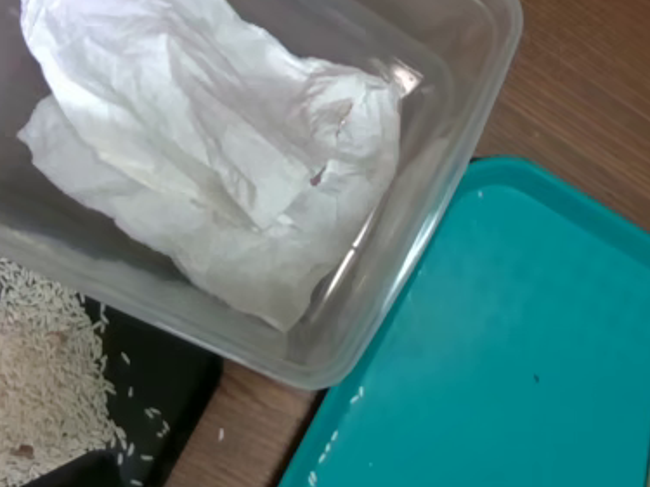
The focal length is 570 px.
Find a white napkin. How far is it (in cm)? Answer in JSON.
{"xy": [214, 137], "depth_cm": 24.9}
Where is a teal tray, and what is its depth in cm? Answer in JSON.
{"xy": [472, 453], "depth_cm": 34.4}
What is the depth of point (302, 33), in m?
0.310
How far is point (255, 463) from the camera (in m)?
0.321
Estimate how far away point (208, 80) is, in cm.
25.7
